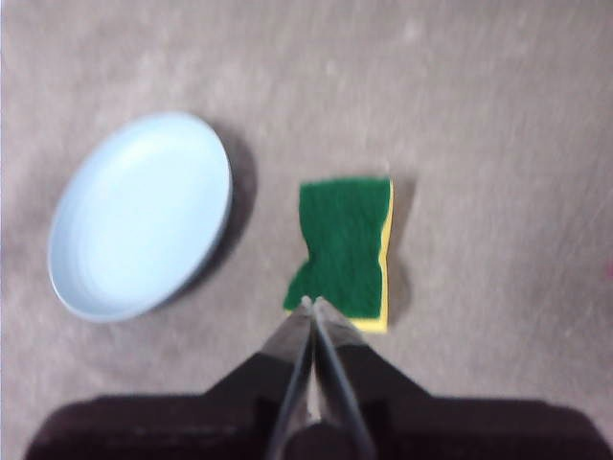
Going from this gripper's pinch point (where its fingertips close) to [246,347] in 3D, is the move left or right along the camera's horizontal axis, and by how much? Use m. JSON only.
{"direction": "left", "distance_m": 0.050}

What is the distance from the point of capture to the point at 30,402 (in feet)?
1.283

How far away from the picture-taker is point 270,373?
8.7 cm

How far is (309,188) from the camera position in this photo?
0.314 m

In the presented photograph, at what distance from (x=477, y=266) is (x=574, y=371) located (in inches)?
3.03

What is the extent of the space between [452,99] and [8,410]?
0.478 metres

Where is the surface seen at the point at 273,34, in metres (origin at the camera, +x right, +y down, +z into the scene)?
(-0.041, -0.196, 0.439)

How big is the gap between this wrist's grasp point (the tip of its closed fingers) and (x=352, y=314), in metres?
0.135

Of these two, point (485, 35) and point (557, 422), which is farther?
point (485, 35)

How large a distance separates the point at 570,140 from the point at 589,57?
0.067 meters

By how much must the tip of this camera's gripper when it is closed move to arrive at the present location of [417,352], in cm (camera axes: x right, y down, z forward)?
(6.5, 5.2, 14.0)

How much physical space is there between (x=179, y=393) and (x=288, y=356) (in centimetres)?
27.5

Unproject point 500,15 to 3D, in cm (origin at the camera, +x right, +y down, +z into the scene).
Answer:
(14.6, -16.7, 33.9)

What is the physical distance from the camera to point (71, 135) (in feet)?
1.696

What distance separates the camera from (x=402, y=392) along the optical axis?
3.18 inches

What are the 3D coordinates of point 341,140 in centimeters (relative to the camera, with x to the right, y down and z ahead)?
(2.3, -7.3, 35.7)

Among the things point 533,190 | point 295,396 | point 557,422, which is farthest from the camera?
point 533,190

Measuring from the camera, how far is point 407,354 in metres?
0.276

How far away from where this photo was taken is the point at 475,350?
261mm

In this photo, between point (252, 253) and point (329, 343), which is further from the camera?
point (252, 253)

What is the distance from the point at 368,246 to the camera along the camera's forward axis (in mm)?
281

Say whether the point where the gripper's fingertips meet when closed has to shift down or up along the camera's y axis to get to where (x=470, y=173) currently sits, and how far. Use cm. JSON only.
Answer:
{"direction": "up", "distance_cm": 6.4}

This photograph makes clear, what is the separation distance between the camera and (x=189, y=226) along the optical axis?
38.4cm

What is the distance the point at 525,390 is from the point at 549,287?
0.061m

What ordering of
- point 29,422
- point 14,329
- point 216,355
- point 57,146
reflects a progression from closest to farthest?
point 216,355, point 29,422, point 14,329, point 57,146

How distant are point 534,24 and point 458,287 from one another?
0.686 feet

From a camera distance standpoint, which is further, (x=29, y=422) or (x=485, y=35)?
(x=29, y=422)
